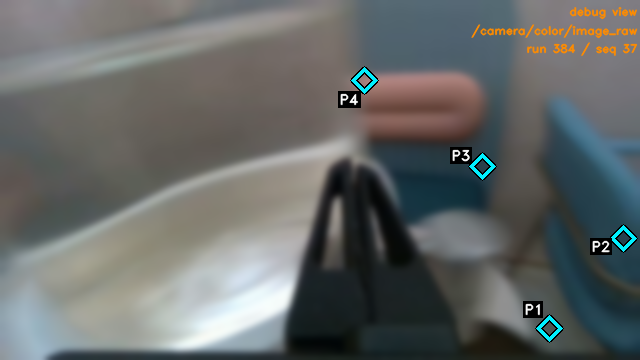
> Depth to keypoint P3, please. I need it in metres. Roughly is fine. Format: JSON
{"estimate_m": 1.09}
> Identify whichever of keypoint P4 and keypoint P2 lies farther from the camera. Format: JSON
{"estimate": "keypoint P4"}
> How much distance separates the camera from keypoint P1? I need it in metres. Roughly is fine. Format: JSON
{"estimate_m": 1.03}
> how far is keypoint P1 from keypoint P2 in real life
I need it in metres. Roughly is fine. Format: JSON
{"estimate_m": 0.67}
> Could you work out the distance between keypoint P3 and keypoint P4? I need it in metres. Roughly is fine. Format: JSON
{"estimate_m": 0.49}
